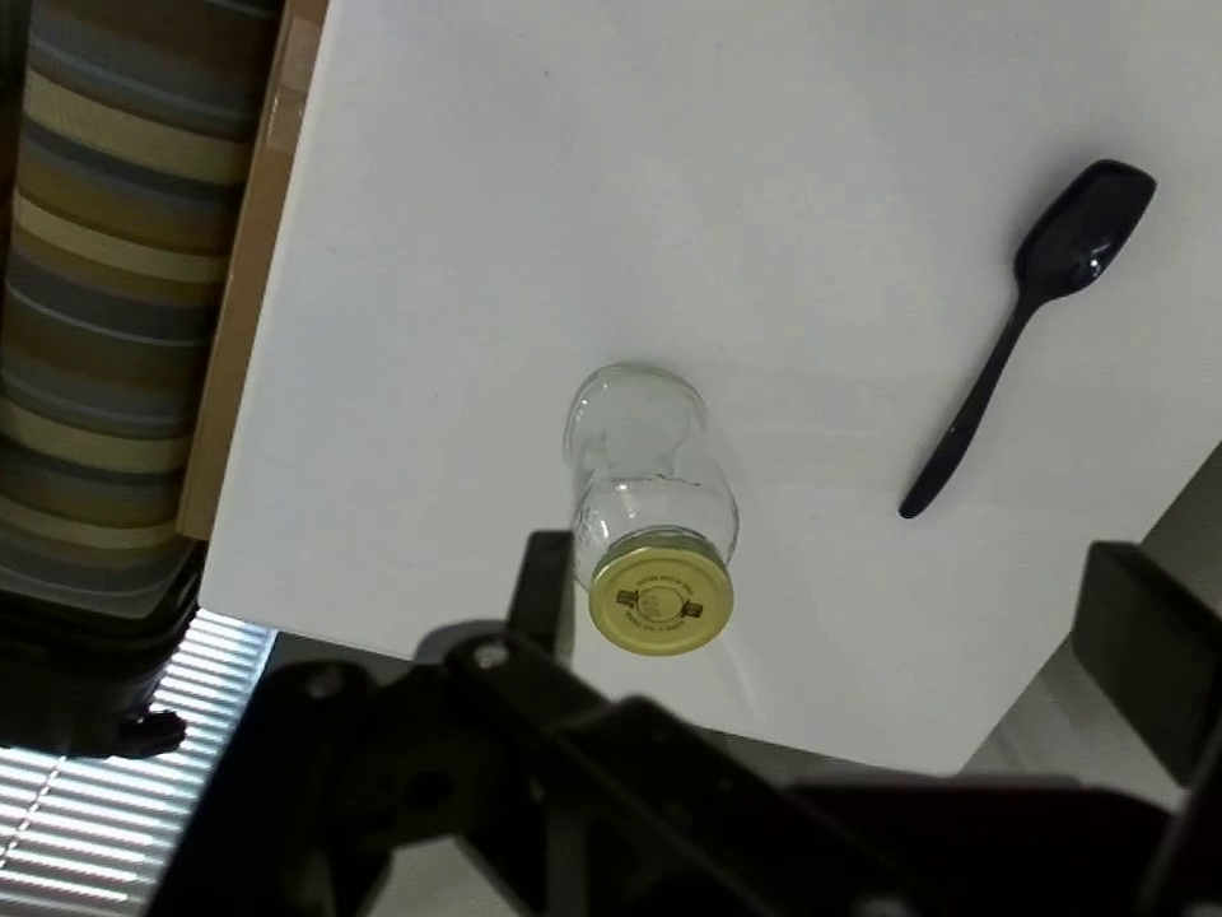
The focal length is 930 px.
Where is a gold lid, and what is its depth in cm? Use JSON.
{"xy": [658, 590], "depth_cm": 41.3}
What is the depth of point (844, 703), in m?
0.717
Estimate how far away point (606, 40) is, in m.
0.468
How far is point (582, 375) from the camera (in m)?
0.555
